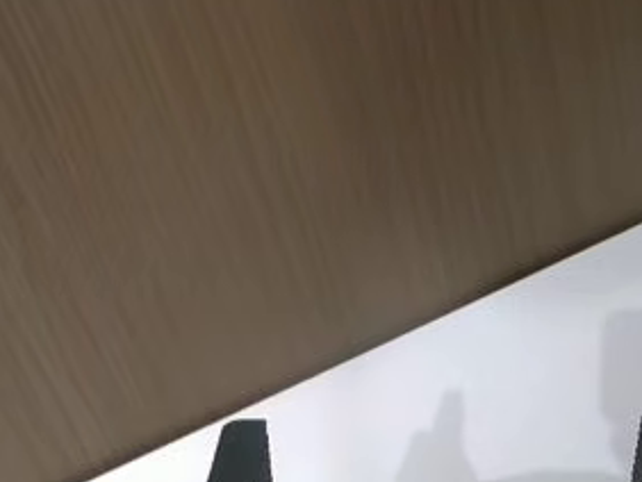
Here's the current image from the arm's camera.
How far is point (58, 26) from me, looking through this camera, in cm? 33.0 cm
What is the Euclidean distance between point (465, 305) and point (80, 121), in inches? 7.8 in
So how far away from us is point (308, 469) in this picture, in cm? 36.2 cm
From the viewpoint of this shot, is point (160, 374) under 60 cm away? Yes
